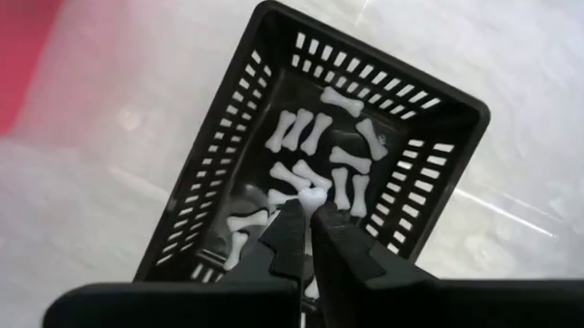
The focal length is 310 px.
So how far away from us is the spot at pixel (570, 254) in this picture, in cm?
Approximately 19.9 cm

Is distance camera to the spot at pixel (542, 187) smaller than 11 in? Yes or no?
Yes

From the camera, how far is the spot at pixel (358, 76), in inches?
Approximately 6.3 in

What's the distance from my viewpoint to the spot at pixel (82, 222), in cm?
Approximately 19.9 cm

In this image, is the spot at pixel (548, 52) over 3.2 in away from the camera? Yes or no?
Yes

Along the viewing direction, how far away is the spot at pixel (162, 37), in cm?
Approximately 19.1 cm

